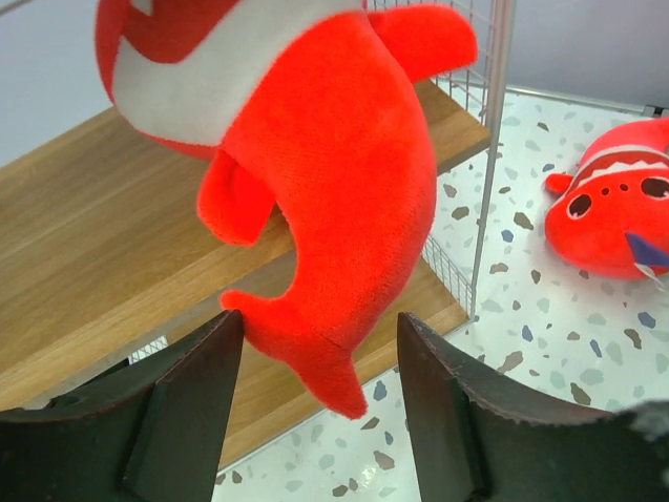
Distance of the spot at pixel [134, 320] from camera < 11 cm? no
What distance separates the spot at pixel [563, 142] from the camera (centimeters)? 48.2 cm
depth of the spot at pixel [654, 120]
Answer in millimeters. 421 mm
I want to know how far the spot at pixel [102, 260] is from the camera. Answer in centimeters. 21.3 cm
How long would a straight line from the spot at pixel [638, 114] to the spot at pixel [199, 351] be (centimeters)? 57.9 cm
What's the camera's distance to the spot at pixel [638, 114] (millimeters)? 480 mm
